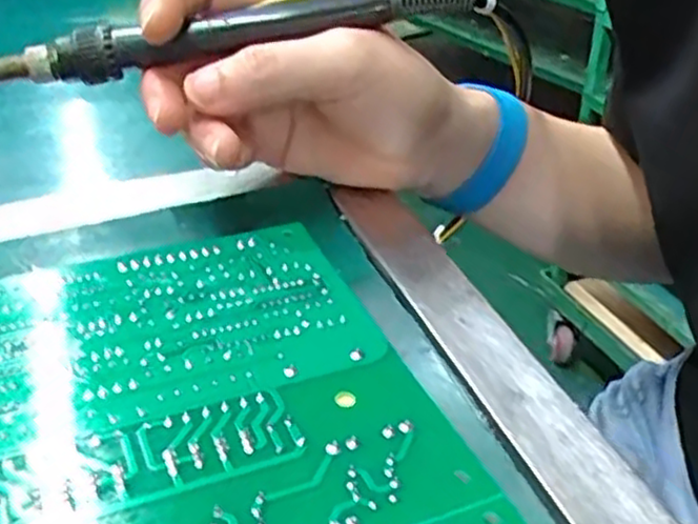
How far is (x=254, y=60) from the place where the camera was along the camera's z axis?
26.9 cm

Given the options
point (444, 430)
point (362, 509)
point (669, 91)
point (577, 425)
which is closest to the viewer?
point (362, 509)

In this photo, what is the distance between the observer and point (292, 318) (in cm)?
23.4

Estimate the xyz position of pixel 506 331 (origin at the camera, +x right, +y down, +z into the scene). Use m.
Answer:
(0.051, 0.023, 0.253)

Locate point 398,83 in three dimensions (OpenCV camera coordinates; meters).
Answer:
(0.018, -0.065, 0.284)

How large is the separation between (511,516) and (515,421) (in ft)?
0.161

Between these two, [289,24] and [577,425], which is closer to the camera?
[577,425]

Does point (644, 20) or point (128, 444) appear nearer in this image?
point (128, 444)

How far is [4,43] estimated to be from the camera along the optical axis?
1.640 feet

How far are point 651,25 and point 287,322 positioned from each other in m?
0.173

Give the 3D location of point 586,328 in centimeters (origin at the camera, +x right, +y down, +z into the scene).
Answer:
(38.3, 10.8, 125.2)

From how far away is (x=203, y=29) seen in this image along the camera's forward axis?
0.920ft

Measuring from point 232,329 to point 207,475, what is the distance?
0.179 feet

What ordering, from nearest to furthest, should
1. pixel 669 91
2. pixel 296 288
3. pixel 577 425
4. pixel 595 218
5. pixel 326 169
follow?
pixel 577 425 → pixel 296 288 → pixel 669 91 → pixel 326 169 → pixel 595 218

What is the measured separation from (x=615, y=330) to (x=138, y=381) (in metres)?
1.141

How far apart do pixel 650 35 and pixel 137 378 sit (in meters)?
0.218

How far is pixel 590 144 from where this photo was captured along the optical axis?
367mm

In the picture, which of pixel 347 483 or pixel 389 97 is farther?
pixel 389 97

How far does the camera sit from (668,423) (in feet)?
1.331

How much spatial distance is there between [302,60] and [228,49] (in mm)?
30

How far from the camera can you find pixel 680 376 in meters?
0.412

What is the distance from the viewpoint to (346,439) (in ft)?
0.634

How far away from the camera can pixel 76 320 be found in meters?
0.225
